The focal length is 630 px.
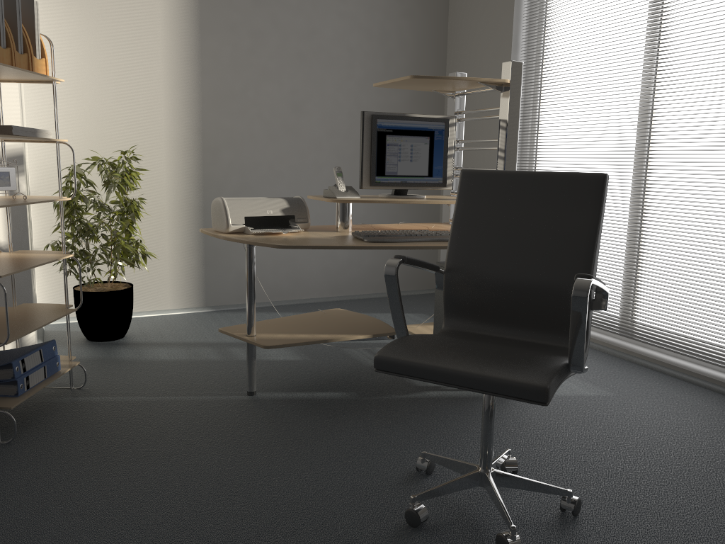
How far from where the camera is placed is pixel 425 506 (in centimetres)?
188

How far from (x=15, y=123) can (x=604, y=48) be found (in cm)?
331

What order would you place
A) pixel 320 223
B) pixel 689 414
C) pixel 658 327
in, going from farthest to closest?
pixel 320 223 → pixel 658 327 → pixel 689 414

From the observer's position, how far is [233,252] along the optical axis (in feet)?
14.7

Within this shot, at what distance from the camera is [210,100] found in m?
4.25

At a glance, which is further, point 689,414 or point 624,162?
point 624,162

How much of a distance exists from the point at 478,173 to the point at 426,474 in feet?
3.46

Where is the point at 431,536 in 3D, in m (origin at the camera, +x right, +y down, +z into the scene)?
(0.20, 0.76, 1.82)

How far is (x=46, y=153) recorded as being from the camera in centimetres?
387

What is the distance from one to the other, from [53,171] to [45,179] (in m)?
0.07

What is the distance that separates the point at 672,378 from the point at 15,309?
10.5 feet

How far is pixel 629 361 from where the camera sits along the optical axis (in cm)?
351

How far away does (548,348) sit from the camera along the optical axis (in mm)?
1987

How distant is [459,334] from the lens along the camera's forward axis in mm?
2125

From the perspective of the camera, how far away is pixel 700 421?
2.69 meters

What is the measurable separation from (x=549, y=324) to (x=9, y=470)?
73.8 inches

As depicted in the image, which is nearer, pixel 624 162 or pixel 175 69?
pixel 624 162

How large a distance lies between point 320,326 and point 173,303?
174cm

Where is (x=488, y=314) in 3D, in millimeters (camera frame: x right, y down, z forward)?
(420, 141, 2100)

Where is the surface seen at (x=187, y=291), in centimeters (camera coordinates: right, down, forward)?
(-122, 14, 439)

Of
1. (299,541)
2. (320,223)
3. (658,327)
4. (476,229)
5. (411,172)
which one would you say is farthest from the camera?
(320,223)

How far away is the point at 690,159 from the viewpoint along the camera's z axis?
11.0 ft

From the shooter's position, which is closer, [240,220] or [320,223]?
[240,220]
